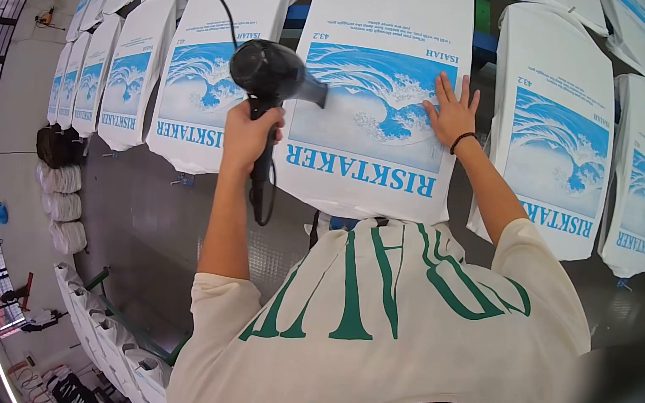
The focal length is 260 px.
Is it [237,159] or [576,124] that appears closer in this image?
[237,159]

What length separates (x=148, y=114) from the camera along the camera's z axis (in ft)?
2.50

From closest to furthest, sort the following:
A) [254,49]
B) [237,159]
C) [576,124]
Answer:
[254,49] < [237,159] < [576,124]

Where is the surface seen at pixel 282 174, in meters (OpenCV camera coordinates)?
(-0.096, -0.064, 0.623)

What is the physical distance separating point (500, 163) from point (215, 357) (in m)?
0.62

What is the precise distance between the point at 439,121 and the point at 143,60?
1048 millimetres

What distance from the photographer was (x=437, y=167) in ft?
1.71

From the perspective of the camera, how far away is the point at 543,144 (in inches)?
17.21

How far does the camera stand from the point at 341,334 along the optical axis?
19.6cm

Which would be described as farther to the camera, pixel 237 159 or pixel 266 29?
pixel 266 29

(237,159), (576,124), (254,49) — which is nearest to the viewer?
(254,49)

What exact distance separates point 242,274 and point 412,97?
19.00 inches

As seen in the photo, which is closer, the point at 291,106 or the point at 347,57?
the point at 347,57

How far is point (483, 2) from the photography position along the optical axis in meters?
0.51

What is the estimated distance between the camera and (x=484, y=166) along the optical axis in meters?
0.40

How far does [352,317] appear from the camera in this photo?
21.4 cm

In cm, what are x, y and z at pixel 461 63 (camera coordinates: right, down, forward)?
(31.3, -31.1, 46.4)

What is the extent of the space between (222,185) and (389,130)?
36.8cm

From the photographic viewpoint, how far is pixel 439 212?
1.772ft

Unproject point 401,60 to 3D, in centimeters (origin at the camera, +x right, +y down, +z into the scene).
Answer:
(17.4, -31.5, 50.3)

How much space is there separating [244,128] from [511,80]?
584mm

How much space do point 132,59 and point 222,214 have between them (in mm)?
954

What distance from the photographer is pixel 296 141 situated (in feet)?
1.97
